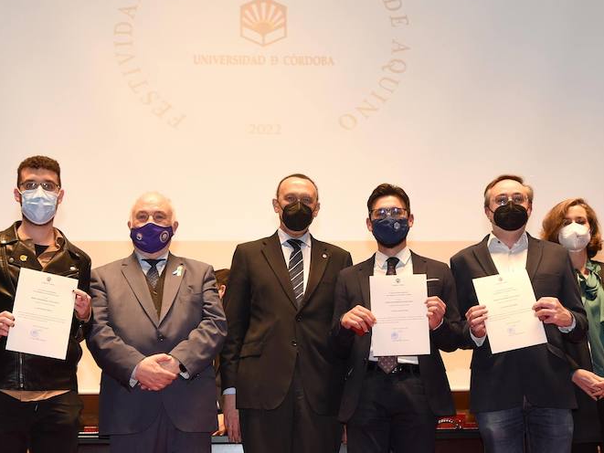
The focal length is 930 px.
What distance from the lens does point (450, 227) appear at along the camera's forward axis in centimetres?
515

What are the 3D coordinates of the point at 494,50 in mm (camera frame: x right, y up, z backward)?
(1139, 1037, -5447)

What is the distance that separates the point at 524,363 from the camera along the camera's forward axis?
313 centimetres

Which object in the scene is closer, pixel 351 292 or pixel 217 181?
pixel 351 292

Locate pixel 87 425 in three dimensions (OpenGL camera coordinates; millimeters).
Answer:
(-1296, -1206, -5687)

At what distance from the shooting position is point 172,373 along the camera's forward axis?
310cm

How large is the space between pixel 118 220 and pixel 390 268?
2259mm

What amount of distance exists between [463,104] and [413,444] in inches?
107

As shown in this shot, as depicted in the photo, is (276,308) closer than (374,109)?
Yes

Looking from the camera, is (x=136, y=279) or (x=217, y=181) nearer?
(x=136, y=279)

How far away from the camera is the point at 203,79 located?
5.36 metres

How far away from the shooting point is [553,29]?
549 centimetres

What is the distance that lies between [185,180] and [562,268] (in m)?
2.53

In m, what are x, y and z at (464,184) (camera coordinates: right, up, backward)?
(0.93, 0.24, -5.24)

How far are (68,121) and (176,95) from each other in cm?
61

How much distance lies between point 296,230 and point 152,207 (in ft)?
1.72

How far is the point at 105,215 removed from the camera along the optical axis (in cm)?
515

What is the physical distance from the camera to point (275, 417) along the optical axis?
10.6 ft

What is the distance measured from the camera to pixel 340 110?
5.32 meters

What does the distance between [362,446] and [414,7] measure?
3.15 metres

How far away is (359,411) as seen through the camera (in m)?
3.18
